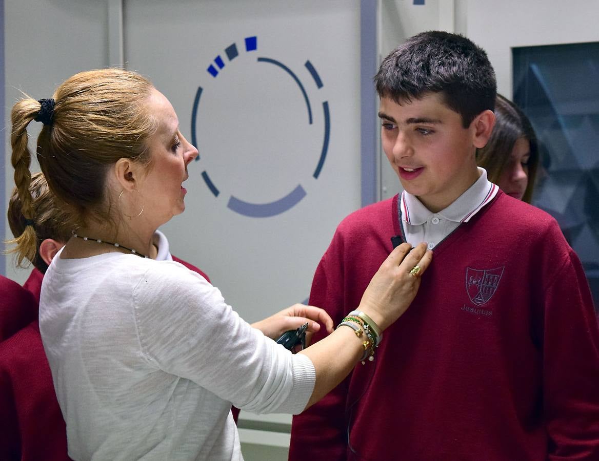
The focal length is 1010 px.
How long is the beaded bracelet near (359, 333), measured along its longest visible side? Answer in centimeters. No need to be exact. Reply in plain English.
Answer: 8 cm.
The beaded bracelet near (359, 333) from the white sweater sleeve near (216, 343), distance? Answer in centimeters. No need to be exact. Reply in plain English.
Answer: Somewhere around 24 cm.
